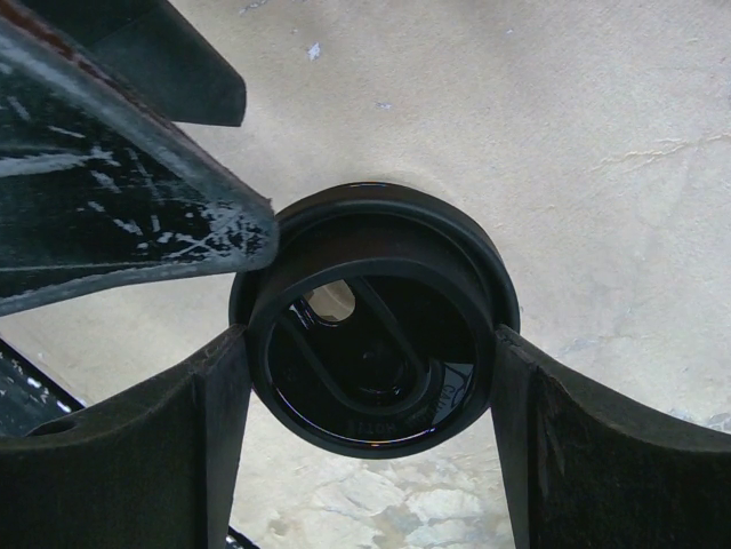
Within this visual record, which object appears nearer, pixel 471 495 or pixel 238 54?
pixel 238 54

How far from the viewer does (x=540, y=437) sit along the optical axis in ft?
0.327

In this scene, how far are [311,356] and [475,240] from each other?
0.057 meters

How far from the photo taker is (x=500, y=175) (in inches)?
8.79

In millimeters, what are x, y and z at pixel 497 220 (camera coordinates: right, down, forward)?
(61, -25, 230)

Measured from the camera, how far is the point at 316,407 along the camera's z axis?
152 millimetres

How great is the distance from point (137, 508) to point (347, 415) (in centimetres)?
8.4

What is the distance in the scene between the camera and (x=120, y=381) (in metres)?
0.280

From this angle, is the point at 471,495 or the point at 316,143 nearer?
the point at 316,143

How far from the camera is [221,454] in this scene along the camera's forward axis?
0.113m

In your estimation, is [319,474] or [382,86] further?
[319,474]

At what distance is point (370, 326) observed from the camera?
0.142 metres

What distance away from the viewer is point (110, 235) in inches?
3.16

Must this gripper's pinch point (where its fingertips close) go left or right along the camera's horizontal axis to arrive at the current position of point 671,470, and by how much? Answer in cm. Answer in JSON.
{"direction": "right", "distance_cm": 3.3}

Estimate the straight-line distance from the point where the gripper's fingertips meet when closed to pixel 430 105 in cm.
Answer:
11.5

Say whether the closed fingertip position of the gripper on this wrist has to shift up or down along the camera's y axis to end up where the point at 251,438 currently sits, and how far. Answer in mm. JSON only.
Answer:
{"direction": "down", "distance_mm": 77}

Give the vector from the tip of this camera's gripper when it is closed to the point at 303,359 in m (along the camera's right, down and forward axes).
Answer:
(-0.020, 0.007, -0.005)

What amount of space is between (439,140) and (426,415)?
125mm

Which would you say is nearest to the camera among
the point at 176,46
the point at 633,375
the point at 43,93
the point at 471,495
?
the point at 43,93

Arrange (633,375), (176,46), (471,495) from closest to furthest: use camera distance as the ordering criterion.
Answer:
(176,46) < (633,375) < (471,495)

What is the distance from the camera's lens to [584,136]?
0.214 meters

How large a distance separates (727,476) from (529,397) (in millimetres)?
59

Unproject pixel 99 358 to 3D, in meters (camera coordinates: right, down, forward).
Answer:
(-0.147, 0.047, 0.276)

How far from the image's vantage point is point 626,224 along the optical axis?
226 mm

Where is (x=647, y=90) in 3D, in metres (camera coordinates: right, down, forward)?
(0.119, -0.077, 0.206)

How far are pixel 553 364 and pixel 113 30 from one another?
0.453ft

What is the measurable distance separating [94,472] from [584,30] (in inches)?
8.78
